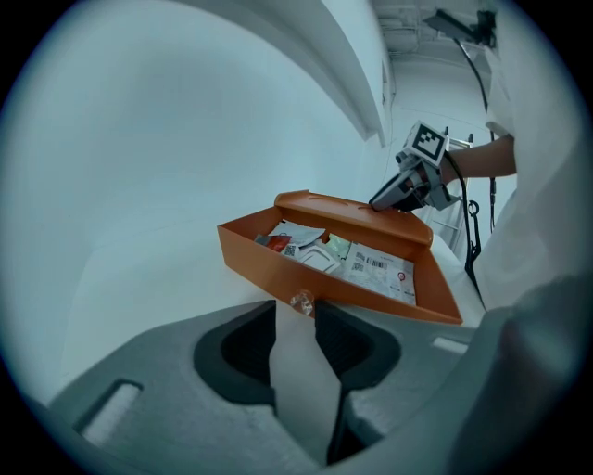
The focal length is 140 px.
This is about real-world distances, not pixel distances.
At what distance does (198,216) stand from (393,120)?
2499 mm

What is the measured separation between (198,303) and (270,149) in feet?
1.50

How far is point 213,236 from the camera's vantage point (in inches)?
10.00

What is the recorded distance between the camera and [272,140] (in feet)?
1.33

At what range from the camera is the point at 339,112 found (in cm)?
64.6

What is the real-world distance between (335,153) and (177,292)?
3.118 feet

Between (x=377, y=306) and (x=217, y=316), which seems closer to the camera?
(x=217, y=316)

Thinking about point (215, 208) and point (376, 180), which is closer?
point (215, 208)

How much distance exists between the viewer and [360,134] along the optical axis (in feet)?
3.46

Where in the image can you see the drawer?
[264,268]

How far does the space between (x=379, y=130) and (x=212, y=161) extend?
61.58 inches

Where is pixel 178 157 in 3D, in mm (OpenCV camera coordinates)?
(-253, -170, 225)

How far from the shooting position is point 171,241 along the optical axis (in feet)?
0.68

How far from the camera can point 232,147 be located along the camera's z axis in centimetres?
31.5

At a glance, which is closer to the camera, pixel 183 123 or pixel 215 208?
pixel 183 123

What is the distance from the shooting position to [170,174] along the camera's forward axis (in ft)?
0.74

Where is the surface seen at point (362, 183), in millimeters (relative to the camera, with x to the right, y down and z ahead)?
(788, -619, 1498)

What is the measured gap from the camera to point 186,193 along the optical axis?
0.27 metres
